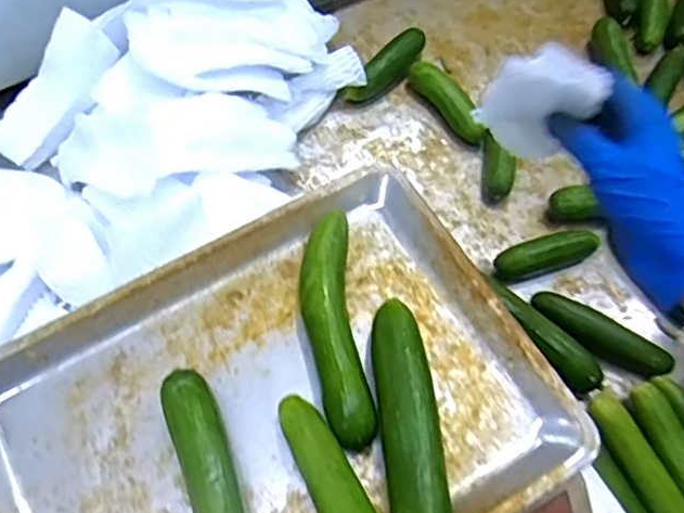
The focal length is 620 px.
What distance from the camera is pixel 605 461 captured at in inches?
20.82

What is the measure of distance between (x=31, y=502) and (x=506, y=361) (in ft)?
0.990

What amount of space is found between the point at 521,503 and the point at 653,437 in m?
0.247

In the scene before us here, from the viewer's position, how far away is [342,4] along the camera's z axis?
0.792 m

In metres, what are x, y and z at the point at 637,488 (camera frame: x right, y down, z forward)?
(0.245, 0.193, 0.519)

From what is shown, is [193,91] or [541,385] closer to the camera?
[541,385]

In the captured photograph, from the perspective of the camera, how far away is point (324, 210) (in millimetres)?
444

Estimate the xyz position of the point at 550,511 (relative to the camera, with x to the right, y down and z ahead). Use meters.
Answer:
(0.133, 0.163, 0.397)

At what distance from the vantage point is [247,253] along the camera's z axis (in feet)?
1.415

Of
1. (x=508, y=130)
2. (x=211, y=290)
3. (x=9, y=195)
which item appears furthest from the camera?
(x=9, y=195)

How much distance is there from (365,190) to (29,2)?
450 millimetres

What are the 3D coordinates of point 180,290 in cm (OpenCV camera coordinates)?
(-10.9, 2.3, 41.9)

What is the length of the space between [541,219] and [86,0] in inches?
21.28

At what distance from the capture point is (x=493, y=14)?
793 mm

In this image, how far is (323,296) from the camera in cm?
39.4

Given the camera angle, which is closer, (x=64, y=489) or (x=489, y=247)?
(x=64, y=489)

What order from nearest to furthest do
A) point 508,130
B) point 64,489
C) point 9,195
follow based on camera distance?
point 64,489, point 508,130, point 9,195

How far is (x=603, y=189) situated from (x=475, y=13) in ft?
1.571

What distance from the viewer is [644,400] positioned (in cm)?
54.9

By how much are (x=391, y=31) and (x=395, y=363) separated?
0.519 metres

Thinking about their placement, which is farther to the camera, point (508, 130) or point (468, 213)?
point (468, 213)

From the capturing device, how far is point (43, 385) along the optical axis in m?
0.392

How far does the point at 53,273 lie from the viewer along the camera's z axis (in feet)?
1.746
